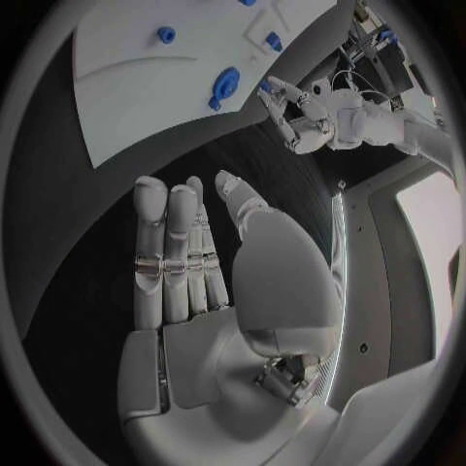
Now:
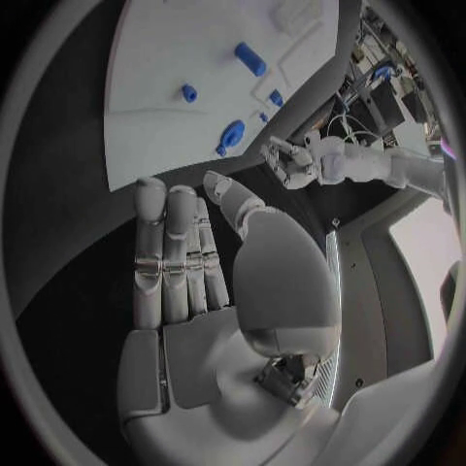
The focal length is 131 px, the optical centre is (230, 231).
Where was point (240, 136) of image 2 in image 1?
[235, 86]
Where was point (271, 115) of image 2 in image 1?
[269, 62]
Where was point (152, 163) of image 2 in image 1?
[136, 126]
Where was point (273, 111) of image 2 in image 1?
[271, 57]
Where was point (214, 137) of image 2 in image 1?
[204, 88]
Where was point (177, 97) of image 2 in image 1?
[153, 41]
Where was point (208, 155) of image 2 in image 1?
[200, 111]
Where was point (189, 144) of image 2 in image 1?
[177, 98]
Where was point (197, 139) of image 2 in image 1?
[185, 91]
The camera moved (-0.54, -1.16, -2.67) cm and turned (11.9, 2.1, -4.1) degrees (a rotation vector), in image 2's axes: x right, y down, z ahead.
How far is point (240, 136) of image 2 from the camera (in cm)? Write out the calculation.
Same point in image 1: (235, 86)
Lens distortion: too large to triangulate
Depth by eye ≈ 26.7 cm
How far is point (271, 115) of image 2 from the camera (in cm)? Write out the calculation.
Same point in image 1: (269, 62)
Lens distortion: too large to triangulate
Depth by eye ≈ 30.5 cm
